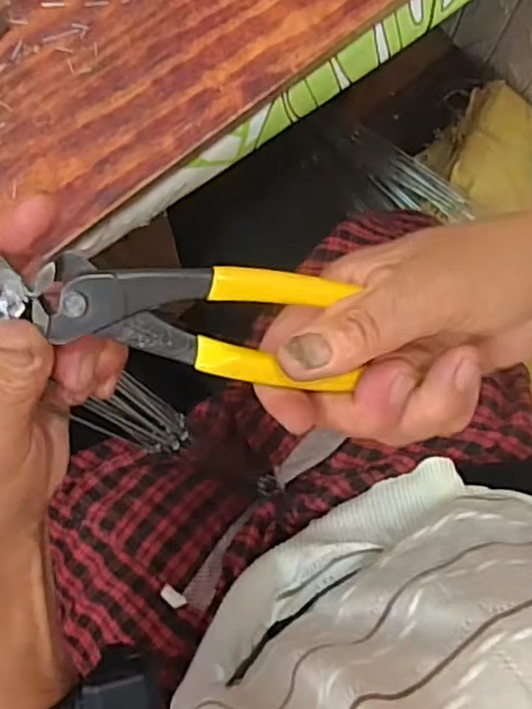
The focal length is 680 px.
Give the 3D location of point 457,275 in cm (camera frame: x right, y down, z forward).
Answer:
(6.7, -2.8, 23.9)

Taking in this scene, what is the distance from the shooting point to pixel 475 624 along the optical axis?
0.263m

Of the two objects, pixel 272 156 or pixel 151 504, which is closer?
pixel 151 504

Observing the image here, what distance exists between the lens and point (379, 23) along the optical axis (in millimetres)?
390

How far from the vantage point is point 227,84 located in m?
0.376

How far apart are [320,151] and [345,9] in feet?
2.082

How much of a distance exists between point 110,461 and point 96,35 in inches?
11.58

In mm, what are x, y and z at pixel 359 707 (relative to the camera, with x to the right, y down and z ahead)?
(33, 124, 254)

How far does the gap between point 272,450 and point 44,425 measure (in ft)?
0.894

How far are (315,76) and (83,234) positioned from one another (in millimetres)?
165

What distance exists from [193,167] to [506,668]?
0.966 ft

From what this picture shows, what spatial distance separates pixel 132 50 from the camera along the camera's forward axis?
14.93 inches

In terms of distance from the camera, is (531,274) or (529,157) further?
(529,157)

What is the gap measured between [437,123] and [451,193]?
0.604ft

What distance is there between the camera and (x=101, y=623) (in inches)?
19.20

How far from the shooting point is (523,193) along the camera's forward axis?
0.988 m

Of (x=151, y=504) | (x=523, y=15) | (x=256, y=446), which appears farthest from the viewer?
(x=523, y=15)

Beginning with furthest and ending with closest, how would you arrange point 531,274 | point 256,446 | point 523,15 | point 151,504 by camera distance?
point 523,15
point 256,446
point 151,504
point 531,274

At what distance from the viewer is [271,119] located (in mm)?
400

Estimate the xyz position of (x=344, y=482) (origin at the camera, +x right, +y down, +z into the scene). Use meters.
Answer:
(0.057, 0.091, 0.504)

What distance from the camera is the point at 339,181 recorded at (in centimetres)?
99.8

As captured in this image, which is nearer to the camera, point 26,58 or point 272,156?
point 26,58

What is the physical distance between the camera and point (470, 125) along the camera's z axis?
1.028 meters
